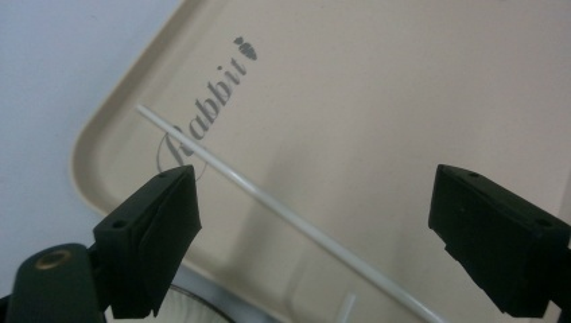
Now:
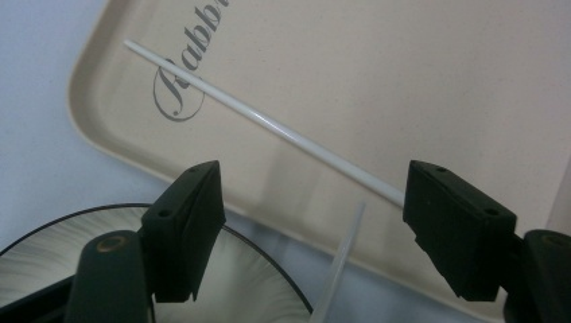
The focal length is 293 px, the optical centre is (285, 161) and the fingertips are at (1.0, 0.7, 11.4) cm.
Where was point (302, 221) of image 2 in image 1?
[291, 304]
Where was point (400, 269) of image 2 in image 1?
out of view
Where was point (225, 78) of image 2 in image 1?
[228, 151]
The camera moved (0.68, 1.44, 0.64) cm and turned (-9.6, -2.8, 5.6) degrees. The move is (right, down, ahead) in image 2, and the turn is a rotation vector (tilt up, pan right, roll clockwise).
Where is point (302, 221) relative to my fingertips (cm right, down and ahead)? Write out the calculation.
Match in image 1: (291, 304)
Lens distortion: small
Corrected for the turn = (291, 304) rotated by (9.6, 2.8, -5.6) degrees = (315, 246)
Disparity in y = 246 - 221 = 25 px
Pixels from centre = 246 - 161 = 85 px
Depth = (focal length * move down - pixels from centre * move ahead) / disparity = (293 * 1.44 - 85 * 0.64) / 25 = (421.92 - 54.4) / 25 = 367.52 / 25 = 14.7 cm
Right of the camera = (x - centre x) * depth / focal length = (302 - 285) * 14.7 / 293 = 0.9 cm
Down from the camera = (y - centre y) * depth / focal length = (221 - 161) * 14.7 / 293 = 3.0 cm
From the fingertips = (right, down, depth) - fingertips = (0.9, 3.0, 14.7) - (1.0, 0.7, 11.4) = (-0.1, 2.3, 3.3) cm
Would the fingertips close on that exact spot? no
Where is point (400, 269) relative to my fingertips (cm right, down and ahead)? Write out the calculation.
Match in image 1: out of view, so can't triangulate
Estimated depth ≈ 14.8 cm
Right of the camera = (x - centre x) * depth / focal length = (400 - 285) * 14.8 / 293 = 5.8 cm
Down from the camera = (y - centre y) * depth / focal length = (269 - 161) * 14.8 / 293 = 5.5 cm
From the fingertips = (right, down, depth) - fingertips = (5.8, 5.5, 14.8) - (1.0, 0.7, 11.4) = (4.8, 4.8, 3.4) cm
Would the fingertips close on that exact spot? no
